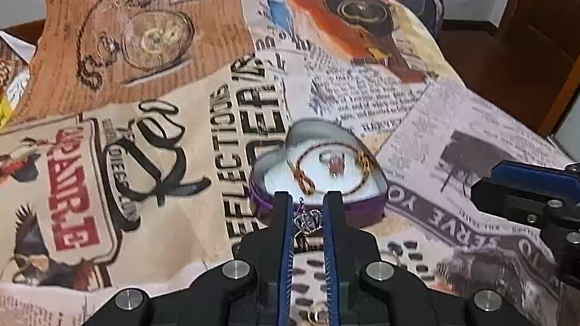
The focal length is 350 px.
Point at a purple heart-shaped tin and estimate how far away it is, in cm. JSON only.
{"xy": [322, 171], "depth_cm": 26.5}
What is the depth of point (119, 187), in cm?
26.2
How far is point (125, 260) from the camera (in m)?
0.211
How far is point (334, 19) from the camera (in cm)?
69.7
